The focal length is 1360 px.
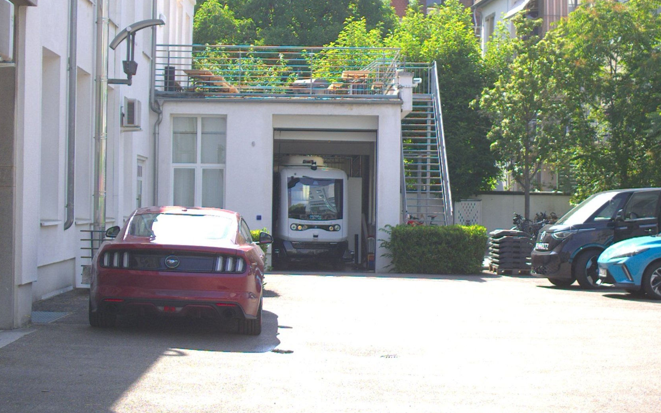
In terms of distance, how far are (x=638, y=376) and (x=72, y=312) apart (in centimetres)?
788

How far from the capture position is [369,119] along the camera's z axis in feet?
105

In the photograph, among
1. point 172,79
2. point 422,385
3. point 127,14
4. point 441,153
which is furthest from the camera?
point 441,153

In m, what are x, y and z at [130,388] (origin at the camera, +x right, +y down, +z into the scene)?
(-1.54, 1.39, 10.48)

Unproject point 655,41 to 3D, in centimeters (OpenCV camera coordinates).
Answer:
(901, -454, 3775)

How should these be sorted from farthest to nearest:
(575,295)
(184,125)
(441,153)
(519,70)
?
(519,70) > (441,153) > (184,125) > (575,295)

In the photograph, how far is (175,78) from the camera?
34873 millimetres

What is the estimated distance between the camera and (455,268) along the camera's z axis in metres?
29.3

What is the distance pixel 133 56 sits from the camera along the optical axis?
83.4 ft

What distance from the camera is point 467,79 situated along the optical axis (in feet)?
139

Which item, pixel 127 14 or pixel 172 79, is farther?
pixel 172 79

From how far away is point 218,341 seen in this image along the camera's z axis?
14457 mm

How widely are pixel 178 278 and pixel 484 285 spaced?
12.0 m

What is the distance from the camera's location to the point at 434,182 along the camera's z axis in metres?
37.5

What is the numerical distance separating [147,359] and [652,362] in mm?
4838

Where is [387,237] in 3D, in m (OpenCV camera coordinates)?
(1.46, 0.78, 34.74)

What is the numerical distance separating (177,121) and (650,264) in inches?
508

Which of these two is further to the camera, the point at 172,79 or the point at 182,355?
the point at 172,79

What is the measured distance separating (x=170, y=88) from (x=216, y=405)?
25.0m

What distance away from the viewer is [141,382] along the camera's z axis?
35.5 ft

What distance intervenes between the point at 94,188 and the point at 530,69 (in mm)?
18488

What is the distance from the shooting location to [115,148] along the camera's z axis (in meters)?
22.5

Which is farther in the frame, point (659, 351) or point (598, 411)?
point (659, 351)
